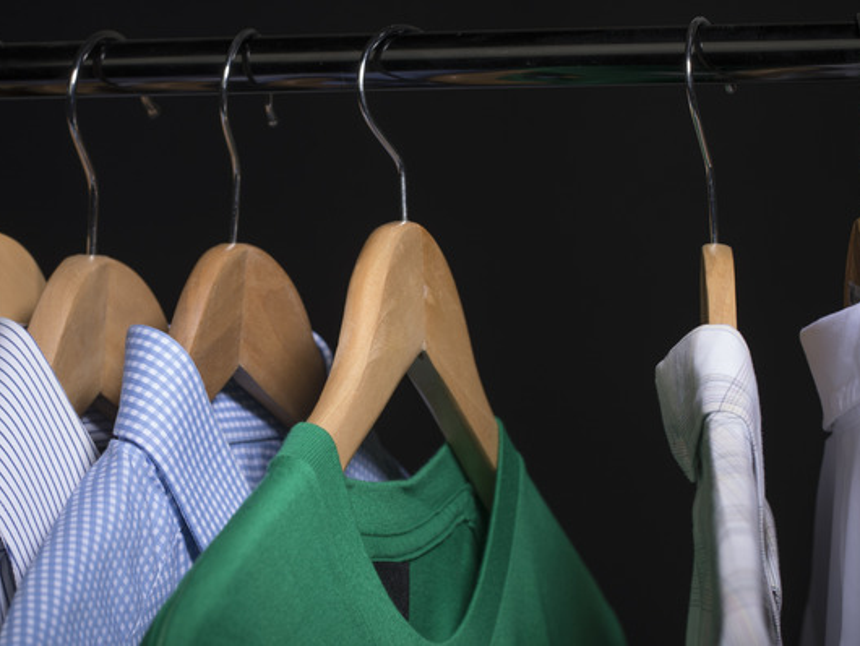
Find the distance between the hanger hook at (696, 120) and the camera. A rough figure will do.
31 inches

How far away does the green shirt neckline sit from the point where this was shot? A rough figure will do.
32 inches

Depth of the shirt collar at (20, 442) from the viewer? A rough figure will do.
28 inches

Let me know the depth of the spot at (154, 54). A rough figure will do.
32 inches

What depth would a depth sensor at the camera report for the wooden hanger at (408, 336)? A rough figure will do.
30 inches

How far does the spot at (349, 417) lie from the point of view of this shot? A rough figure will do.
29 inches

